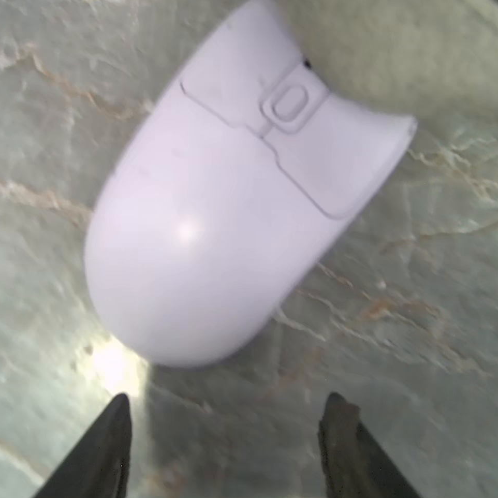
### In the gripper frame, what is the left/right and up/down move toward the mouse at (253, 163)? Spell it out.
Right by one centimetre, then up by six centimetres.

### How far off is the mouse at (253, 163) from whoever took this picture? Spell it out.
Nine centimetres.

